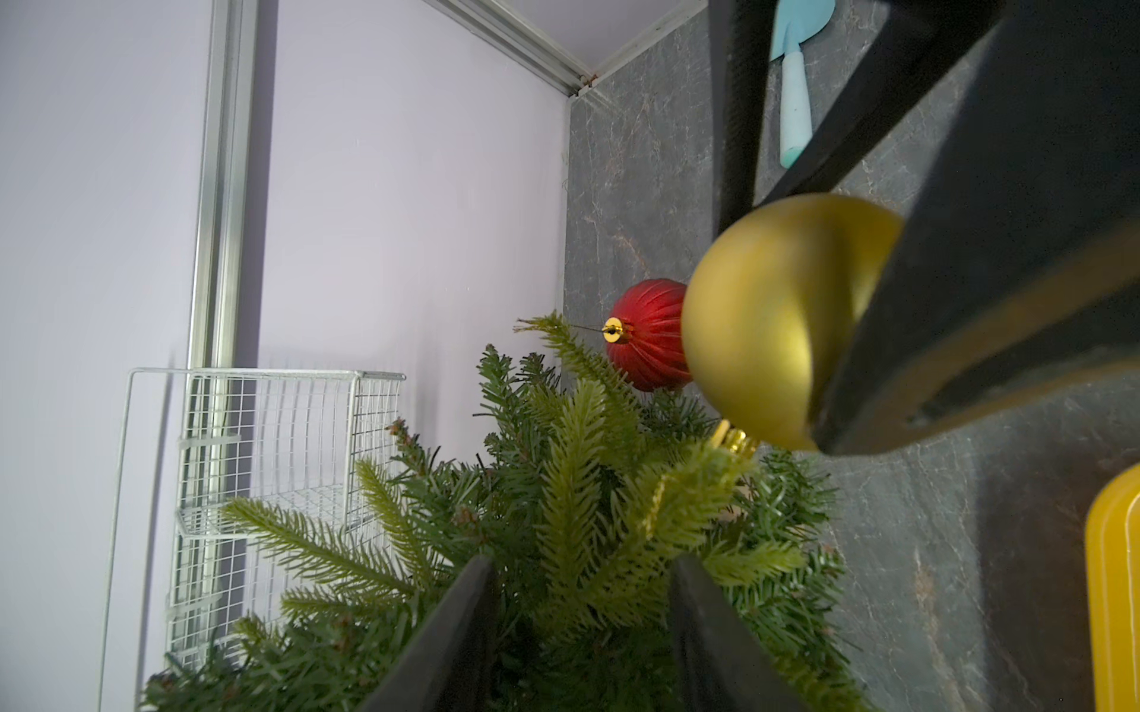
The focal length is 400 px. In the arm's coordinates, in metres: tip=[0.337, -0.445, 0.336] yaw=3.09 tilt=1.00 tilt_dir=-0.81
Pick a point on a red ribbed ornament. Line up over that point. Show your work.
Red ribbed ornament: pixel (646, 345)
Spot straight below the gripper: (890, 465)
Offset right in the image ≈ -0.044 m
Offset up in the image ≈ 0.067 m
Image right, in the arm's axes = (cos(yaw), sin(yaw)) = (cos(3.09), sin(3.09)) = (-0.999, 0.052)
Image up, in the arm's axes = (-sin(yaw), cos(yaw)) = (-0.052, -0.999)
Move = offset right * image right + offset up * image up = -0.044 * (-0.999, 0.052) + 0.067 * (-0.052, -0.999) = (0.040, -0.069) m
Target = tip + move = (0.337, -0.445) + (0.040, -0.069) = (0.377, -0.514) m
Length of the move = sqrt(0.040^2 + (-0.069)^2) = 0.080 m
Lined up before moving (within 0.02 m)? 0.080 >= 0.02, so no
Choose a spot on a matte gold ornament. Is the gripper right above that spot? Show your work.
Matte gold ornament: pixel (765, 321)
Spot straight below the gripper: (890, 465)
Offset right in the image ≈ 0.044 m, after correcting for the viewing angle (in raw pixels, the point is left of the landing spot)
Offset up in the image ≈ 0.052 m
Image right, in the arm's axes = (cos(yaw), sin(yaw)) = (cos(3.09), sin(3.09)) = (-0.999, 0.052)
Image up, in the arm's axes = (-sin(yaw), cos(yaw)) = (-0.052, -0.999)
Move = offset right * image right + offset up * image up = 0.044 * (-0.999, 0.052) + 0.052 * (-0.052, -0.999) = (-0.047, -0.050) m
Target = tip + move = (0.337, -0.445) + (-0.047, -0.050) = (0.290, -0.495) m
Length of the move = sqrt((-0.047)^2 + (-0.050)^2) = 0.069 m
Lined up (within 0.02 m)? 0.069 >= 0.02, so no
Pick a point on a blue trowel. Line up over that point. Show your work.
Blue trowel: pixel (795, 93)
Spot straight below the gripper: (890, 465)
Offset right in the image ≈ -0.034 m
Offset up in the image ≈ 0.301 m
Image right, in the arm's axes = (cos(yaw), sin(yaw)) = (cos(3.09), sin(3.09)) = (-0.999, 0.052)
Image up, in the arm's axes = (-sin(yaw), cos(yaw)) = (-0.052, -0.999)
Move = offset right * image right + offset up * image up = -0.034 * (-0.999, 0.052) + 0.301 * (-0.052, -0.999) = (0.018, -0.302) m
Target = tip + move = (0.337, -0.445) + (0.018, -0.302) = (0.355, -0.747) m
Length of the move = sqrt(0.018^2 + (-0.302)^2) = 0.303 m
Lined up before moving (within 0.02 m)? 0.303 >= 0.02, so no
